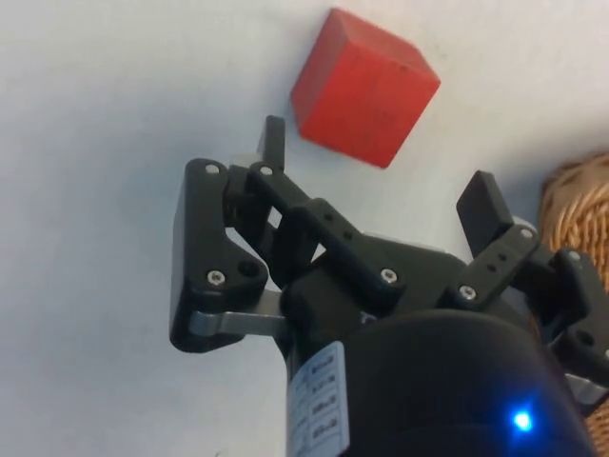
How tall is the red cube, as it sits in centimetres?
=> 5.3
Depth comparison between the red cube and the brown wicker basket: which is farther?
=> brown wicker basket
